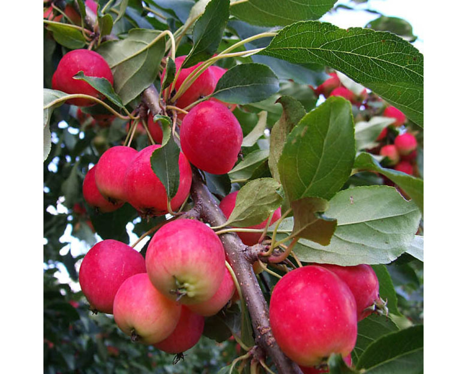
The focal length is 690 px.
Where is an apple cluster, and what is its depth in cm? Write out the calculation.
Pixel: (160, 284)
Edges: (83, 292), (231, 277)
Size in the image = sqrt((231 - 83)^2 + (292 - 277)^2) = 149 px
Physical size ≈ 6.0 cm
Distance = focal length * physical size / size in the image = 690 * 6.0 / 149 = 27.8 cm
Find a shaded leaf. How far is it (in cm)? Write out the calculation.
Pixel: (359, 60)
Edges: (281, 30), (422, 85)
Size in the image = sqrt((422 - 281)^2 + (85 - 30)^2) = 151 px
Physical size ≈ 6.9 cm
Distance = focal length * physical size / size in the image = 690 * 6.9 / 151 = 31.5 cm
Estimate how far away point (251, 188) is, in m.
0.293
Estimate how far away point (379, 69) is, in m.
0.317
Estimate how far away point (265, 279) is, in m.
0.364
